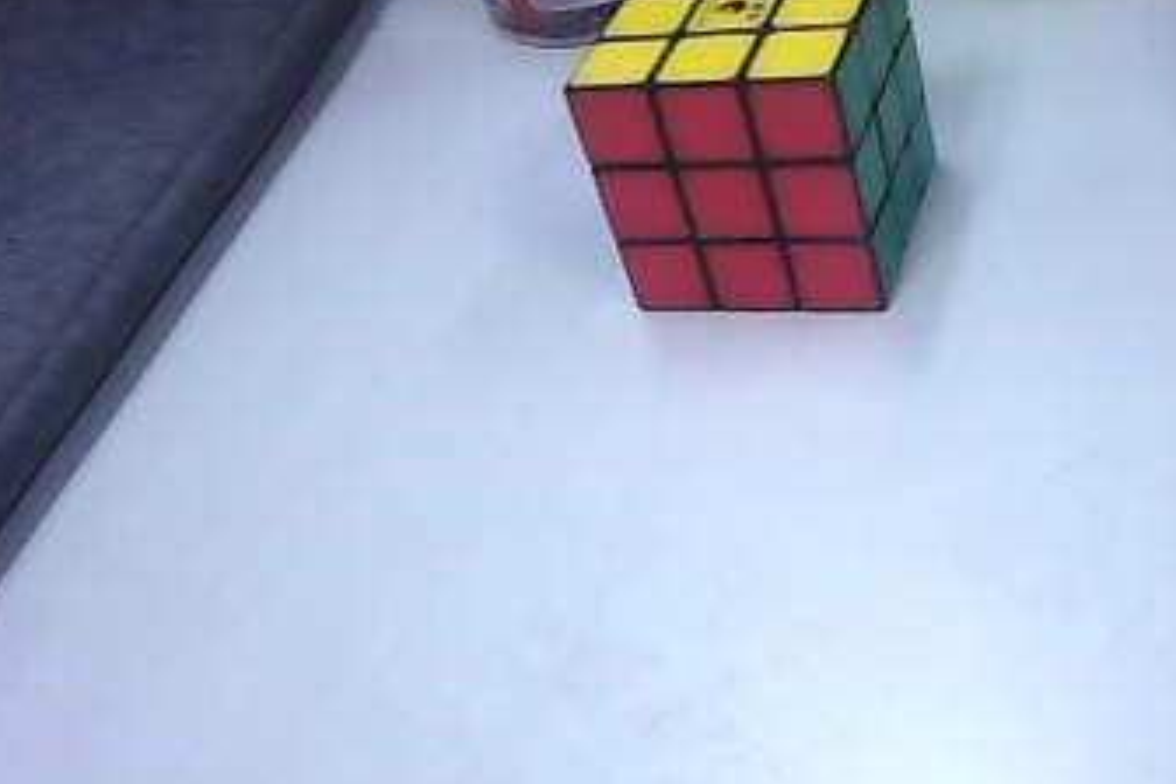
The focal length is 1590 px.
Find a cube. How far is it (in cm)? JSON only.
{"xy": [750, 99], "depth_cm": 30.9}
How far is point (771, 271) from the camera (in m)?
0.34
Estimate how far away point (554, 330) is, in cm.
35.5
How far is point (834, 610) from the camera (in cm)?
27.3
